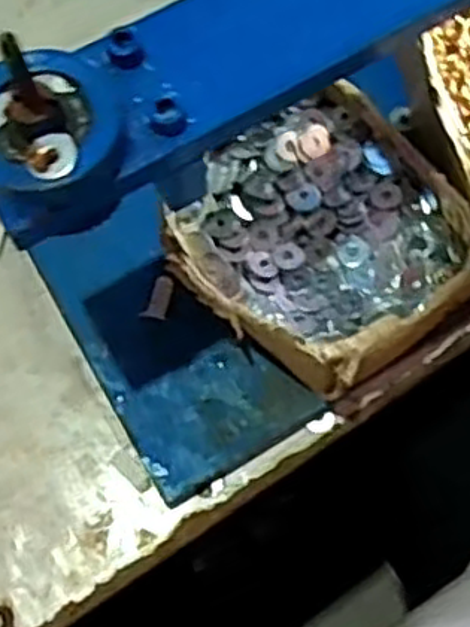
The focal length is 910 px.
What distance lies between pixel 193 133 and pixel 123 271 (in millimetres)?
173

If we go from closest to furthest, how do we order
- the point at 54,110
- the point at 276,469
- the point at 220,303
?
the point at 54,110 < the point at 220,303 < the point at 276,469

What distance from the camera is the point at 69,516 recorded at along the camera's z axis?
16.64 inches

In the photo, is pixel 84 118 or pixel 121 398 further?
pixel 121 398

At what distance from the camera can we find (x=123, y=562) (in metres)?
0.42

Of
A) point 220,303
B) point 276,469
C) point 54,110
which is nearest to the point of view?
point 54,110

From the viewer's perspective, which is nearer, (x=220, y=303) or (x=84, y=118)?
(x=84, y=118)

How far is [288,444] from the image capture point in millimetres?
432

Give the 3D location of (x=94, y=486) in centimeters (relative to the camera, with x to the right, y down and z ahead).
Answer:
(-6.4, 7.8, 42.6)

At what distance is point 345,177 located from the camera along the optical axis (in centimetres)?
42.8

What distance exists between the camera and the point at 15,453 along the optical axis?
16.95 inches

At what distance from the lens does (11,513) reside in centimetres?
42.3

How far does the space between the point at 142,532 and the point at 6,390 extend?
92 millimetres

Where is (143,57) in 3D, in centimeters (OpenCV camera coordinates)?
(-3.0, -8.4, 28.9)

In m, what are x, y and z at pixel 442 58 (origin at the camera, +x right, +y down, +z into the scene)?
(0.106, -0.130, 0.448)

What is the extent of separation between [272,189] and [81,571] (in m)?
0.19

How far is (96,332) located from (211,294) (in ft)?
0.22

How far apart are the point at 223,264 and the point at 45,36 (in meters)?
0.18

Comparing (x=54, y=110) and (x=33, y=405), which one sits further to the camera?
(x=33, y=405)

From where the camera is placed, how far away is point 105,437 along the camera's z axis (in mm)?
432

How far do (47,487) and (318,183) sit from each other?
188 millimetres

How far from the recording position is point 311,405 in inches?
16.75

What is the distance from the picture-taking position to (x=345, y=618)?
1.08m
